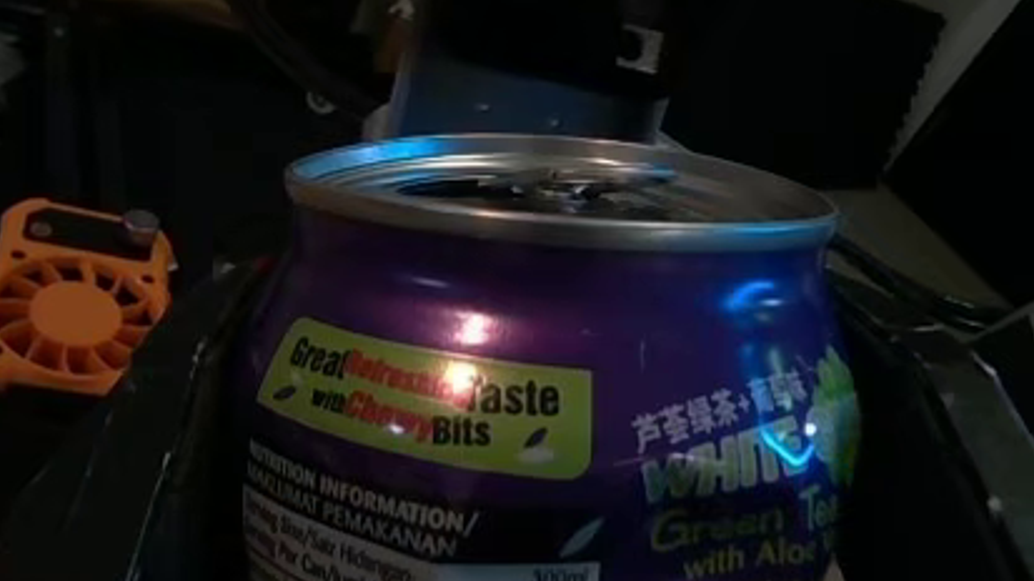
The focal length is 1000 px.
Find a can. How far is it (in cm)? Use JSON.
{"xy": [549, 416], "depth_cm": 6.6}
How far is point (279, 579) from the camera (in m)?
0.073
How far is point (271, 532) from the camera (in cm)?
7.3
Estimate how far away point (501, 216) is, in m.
0.070
